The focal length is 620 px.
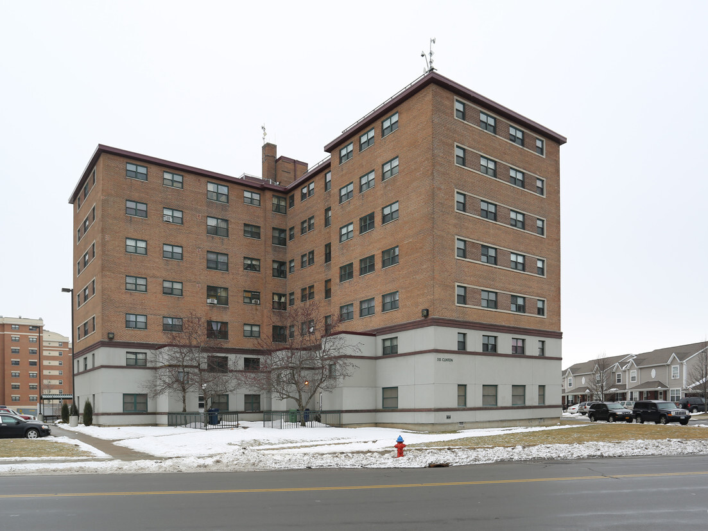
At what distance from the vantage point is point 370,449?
2528cm

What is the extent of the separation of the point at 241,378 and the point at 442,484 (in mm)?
37440

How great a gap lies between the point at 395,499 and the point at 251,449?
13.9 m

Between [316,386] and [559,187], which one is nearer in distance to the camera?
[316,386]

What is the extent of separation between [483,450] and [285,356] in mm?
23098

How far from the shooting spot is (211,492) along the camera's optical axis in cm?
1432

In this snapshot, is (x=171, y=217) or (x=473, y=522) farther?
(x=171, y=217)

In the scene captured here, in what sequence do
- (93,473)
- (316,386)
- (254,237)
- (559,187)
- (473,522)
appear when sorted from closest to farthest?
(473,522) → (93,473) → (316,386) → (559,187) → (254,237)

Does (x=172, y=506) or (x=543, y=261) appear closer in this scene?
(x=172, y=506)

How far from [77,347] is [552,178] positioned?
145ft

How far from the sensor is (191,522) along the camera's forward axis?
34.9 ft

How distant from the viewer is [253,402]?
2094 inches

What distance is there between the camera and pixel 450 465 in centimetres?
2033

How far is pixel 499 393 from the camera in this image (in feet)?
134

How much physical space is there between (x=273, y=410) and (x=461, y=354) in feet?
52.1

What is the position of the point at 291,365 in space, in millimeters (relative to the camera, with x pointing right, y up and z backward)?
(-4210, -6767, -41610)

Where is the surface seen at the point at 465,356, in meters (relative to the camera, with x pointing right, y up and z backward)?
(6.99, -5.70, -38.99)

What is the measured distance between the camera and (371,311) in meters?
43.7

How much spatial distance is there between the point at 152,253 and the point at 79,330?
12791mm

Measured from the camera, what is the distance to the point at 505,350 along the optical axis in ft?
137

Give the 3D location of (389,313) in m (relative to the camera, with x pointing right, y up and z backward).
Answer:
(2.37, -3.20, -41.62)

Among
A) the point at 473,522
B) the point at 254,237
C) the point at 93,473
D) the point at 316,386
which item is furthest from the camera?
the point at 254,237

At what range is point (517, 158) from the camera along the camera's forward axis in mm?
45063
